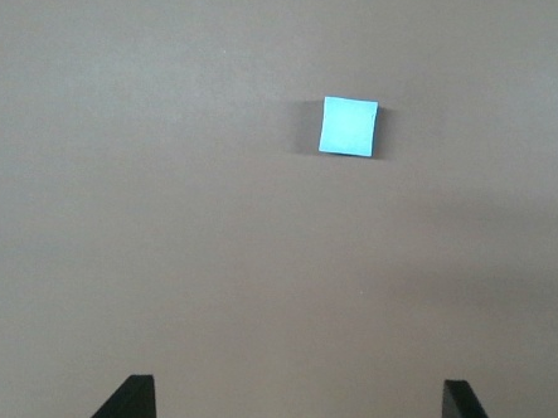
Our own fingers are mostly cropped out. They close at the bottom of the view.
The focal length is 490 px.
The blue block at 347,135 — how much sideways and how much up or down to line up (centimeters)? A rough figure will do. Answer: right by 3cm, then up by 13cm
